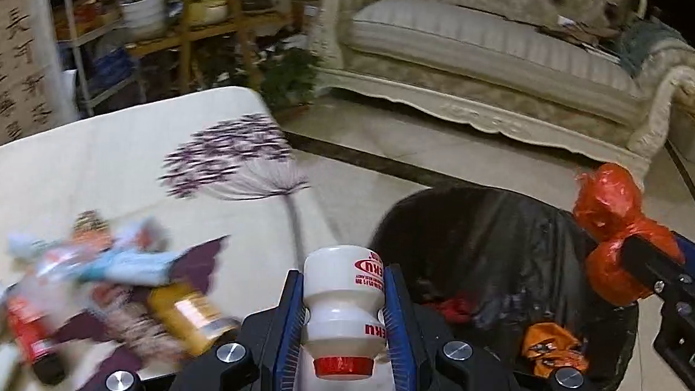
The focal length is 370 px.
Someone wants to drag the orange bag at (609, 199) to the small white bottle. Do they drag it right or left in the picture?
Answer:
left
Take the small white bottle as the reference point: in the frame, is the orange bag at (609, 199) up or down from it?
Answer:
up
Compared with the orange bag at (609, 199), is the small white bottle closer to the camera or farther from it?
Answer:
closer
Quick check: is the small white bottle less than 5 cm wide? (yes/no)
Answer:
Yes.
